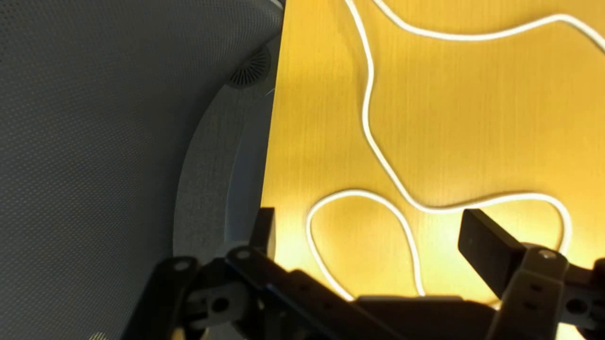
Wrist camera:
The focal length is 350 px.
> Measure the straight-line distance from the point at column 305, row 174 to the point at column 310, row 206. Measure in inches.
1.3 inches
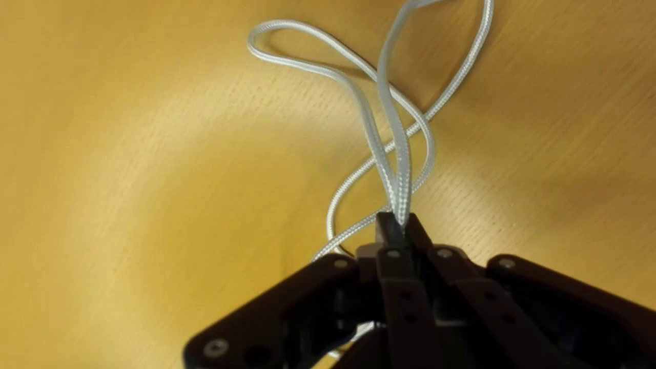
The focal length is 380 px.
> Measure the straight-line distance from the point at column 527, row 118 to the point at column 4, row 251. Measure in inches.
21.8 inches
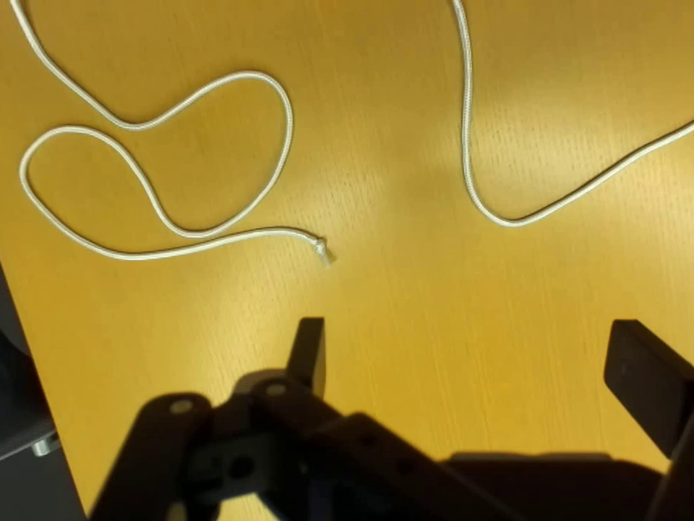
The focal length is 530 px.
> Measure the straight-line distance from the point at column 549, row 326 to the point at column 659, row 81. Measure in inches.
8.8 inches
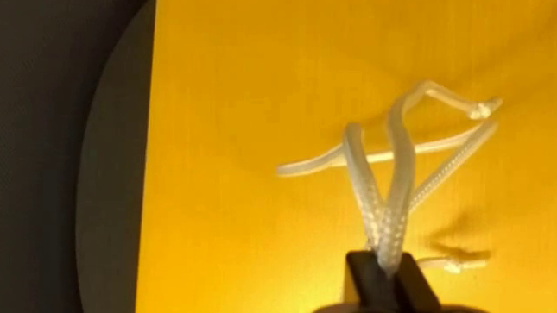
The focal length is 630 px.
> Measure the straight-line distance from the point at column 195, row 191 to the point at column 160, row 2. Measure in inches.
6.0 inches
